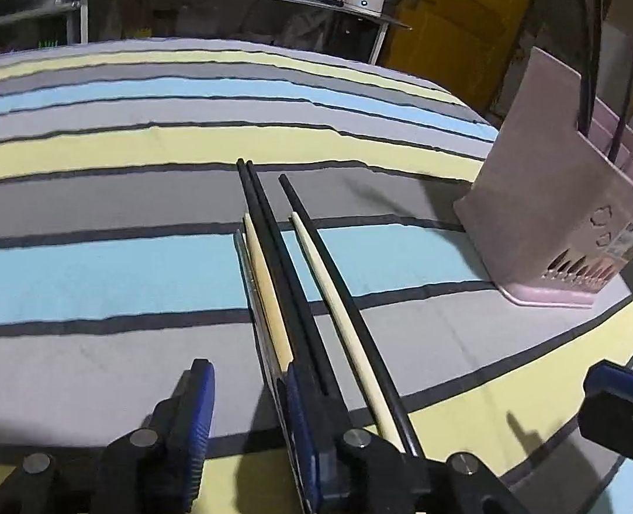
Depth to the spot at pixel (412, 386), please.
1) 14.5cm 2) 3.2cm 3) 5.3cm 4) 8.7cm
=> 1)
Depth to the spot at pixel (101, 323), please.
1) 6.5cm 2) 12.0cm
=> 2)
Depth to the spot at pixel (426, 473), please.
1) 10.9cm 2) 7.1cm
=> 2)
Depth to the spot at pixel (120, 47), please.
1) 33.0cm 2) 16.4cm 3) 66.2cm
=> 1)
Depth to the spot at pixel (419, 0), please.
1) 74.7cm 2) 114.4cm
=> 2)
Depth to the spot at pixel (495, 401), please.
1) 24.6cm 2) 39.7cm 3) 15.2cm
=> 3)
